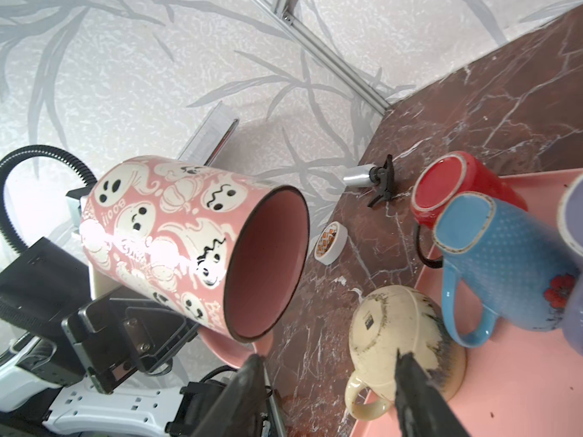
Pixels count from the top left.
Which statement about distance from the camera is true: the pink mug at column 196, row 233 is nearer or the beige mug at column 397, row 322 is nearer?
the pink mug is nearer

To keep a tool well away from the pink mug at column 196, row 233, on which side of the blue dotted mug at column 507, row 255 should it wait, right or left in the image?
right

If tape were laid horizontally from the left edge of the picture, which would it reach using less tape, the pink mug at column 196, row 233 or the blue dotted mug at column 507, row 255?
the pink mug

With sorted(objs, key=lambda o: o.x), would the beige mug at column 397, row 322 appear before or after a detection at the image's centre column?
after

If the only one of the pink mug at column 196, row 233 and the beige mug at column 397, row 322 left unmoved is the one nearest the lens, is the beige mug at column 397, row 322 left unmoved?
no

